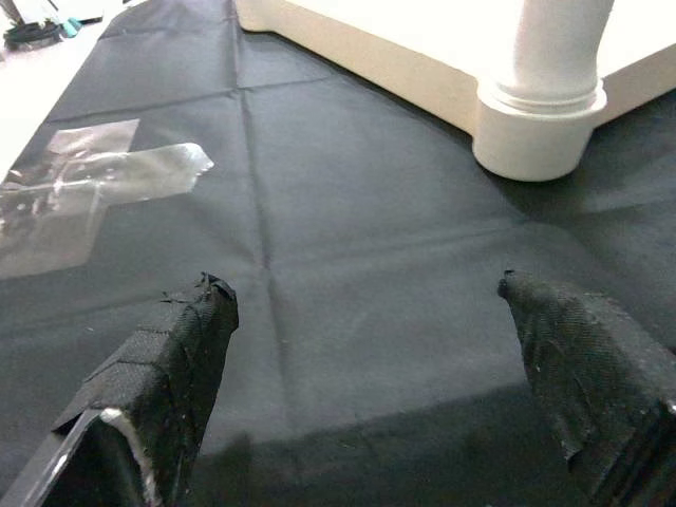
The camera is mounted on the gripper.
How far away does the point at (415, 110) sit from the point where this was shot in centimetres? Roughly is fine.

29 centimetres

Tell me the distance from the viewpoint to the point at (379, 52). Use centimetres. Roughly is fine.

31 centimetres

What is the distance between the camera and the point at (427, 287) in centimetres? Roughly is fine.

17 centimetres

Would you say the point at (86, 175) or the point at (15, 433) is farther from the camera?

the point at (86, 175)

